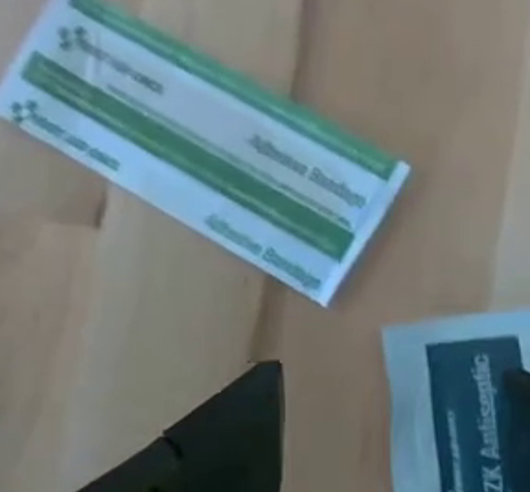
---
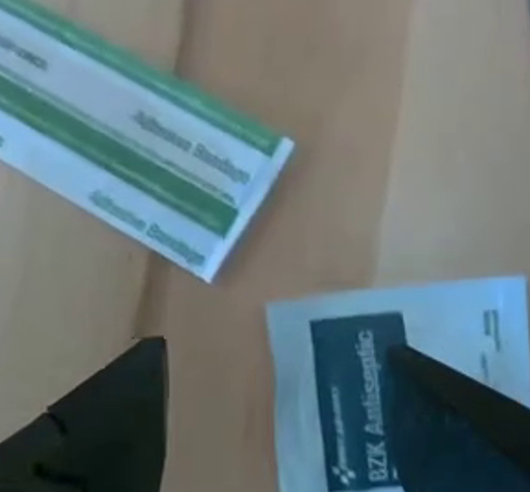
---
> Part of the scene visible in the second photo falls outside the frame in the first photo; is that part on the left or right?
Right
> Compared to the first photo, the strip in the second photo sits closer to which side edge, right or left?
Left
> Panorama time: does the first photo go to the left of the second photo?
Yes
